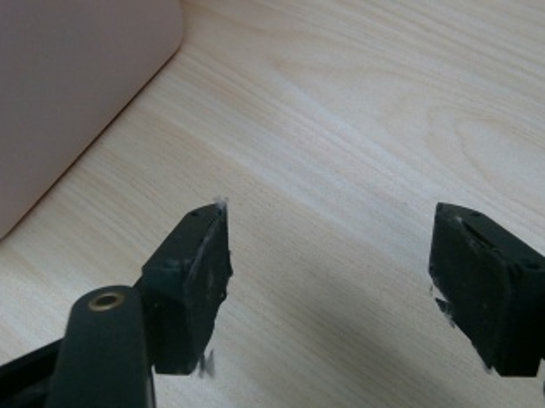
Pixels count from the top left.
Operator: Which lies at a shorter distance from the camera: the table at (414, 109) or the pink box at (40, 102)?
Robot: The pink box.
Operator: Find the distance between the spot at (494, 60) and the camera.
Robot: 16.6 centimetres.
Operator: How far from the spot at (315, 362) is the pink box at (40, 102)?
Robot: 13.5 centimetres.
